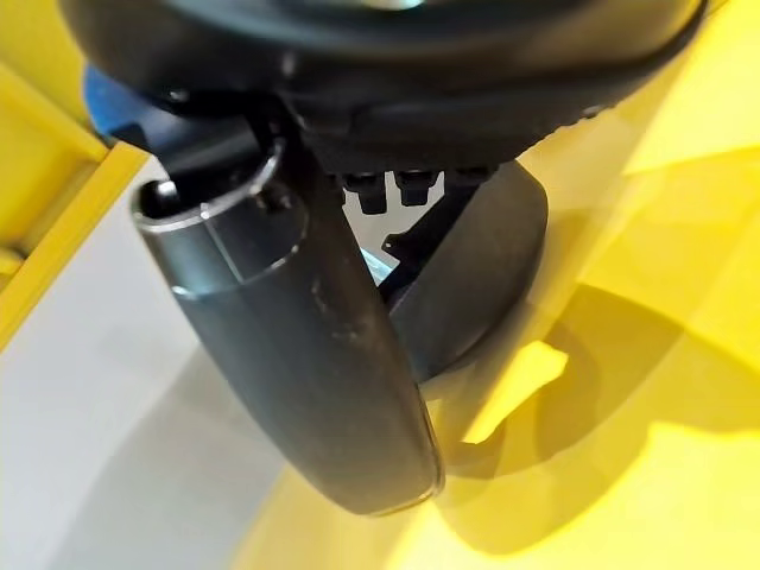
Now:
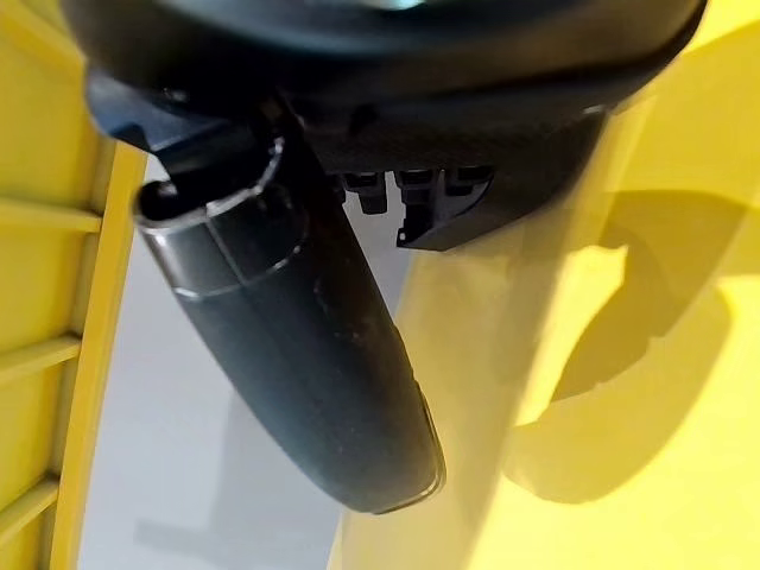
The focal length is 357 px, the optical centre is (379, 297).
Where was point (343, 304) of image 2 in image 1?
on the gripper
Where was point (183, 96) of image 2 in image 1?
on the gripper
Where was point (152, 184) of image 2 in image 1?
on the gripper
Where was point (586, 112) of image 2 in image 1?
on the gripper
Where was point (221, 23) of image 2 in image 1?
on the gripper
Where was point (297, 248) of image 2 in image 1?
on the gripper
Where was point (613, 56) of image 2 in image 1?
on the gripper
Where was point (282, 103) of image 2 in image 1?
on the gripper
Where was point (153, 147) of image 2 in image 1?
on the gripper
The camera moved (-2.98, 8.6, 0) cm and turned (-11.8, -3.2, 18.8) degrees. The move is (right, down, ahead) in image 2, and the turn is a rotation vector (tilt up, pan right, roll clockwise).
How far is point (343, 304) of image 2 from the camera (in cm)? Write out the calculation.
In image 1: it moves with the camera, so can't triangulate
Depth by eye ≈ 5.7 cm
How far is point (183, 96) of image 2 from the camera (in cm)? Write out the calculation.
In image 1: it moves with the camera, so can't triangulate
Depth by eye ≈ 4.5 cm
